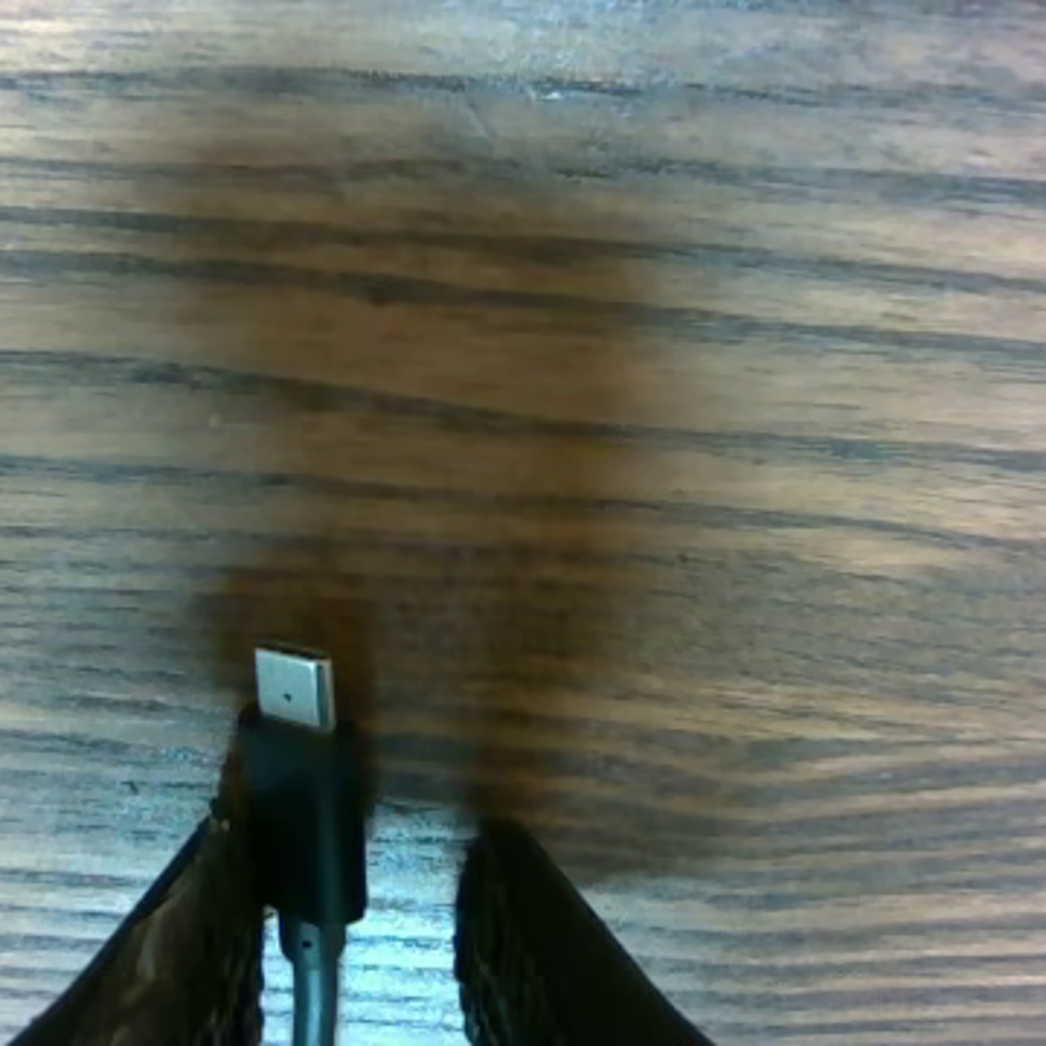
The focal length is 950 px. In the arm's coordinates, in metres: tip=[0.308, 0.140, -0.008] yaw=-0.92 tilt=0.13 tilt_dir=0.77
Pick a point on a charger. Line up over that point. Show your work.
Charger: pixel (303, 785)
Spot straight below the gripper: (384, 864)
Offset right in the image ≈ -0.008 m
Offset up in the image ≈ 0.011 m
Image right, in the arm's axes = (cos(yaw), sin(yaw)) = (cos(-0.92), sin(-0.92)) = (0.606, -0.796)
Image up, in the arm's axes = (-sin(yaw), cos(yaw)) = (0.796, 0.606)
Move = offset right × image right + offset up × image up = -0.008 × (0.606, -0.796) + 0.011 × (0.796, 0.606) = (0.004, 0.013) m
Goal = tip + move = (0.308, 0.140) + (0.004, 0.013) = (0.312, 0.153) m
Distance to move = √(0.004² + 0.013²) = 0.014 m
Lined up already (within 0.02 m)? 0.014 < 0.02, so yes
